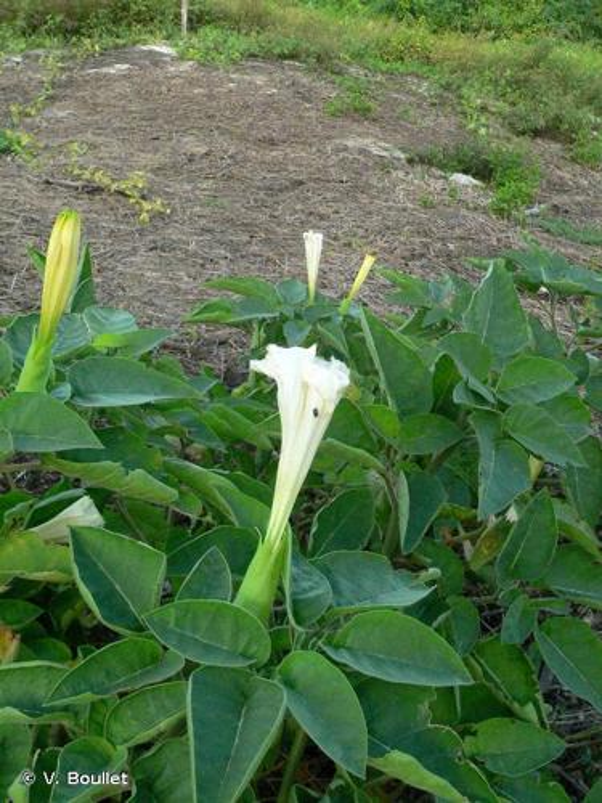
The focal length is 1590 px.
> Judging by the image, how wide do you think the broad green leaf near x=397, y=651 is? (in centimeters)
4.0 centimetres
> What distance separates the broad green leaf near x=397, y=651 from the camera? (in centimeters)
97.0 centimetres
